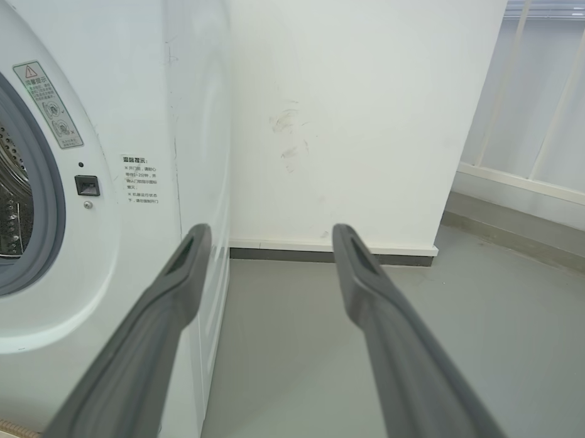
Now determine: the surface at x=87, y=44 or the surface at x=255, y=271, which is farther from the camera? Answer in a sentence. Answer: Ranking the surface at x=87, y=44 and the surface at x=255, y=271 by depth, the farther comes out as the surface at x=255, y=271.
Taking the surface at x=452, y=27 as the reference, how far behind it is the surface at x=519, y=93 in depth (mm)? Answer in a sentence. Answer: The depth of the surface at x=519, y=93 exceeds that of the surface at x=452, y=27 by 514mm.
Find the depth of the surface at x=359, y=271. Measure in mm. Answer in a sentence. Answer: The surface at x=359, y=271 appears at a camera distance of 93mm.
What's the depth of the surface at x=509, y=401 in this frame (mm)? Answer in a sentence. Answer: In this image, the depth of the surface at x=509, y=401 is roughly 668mm.
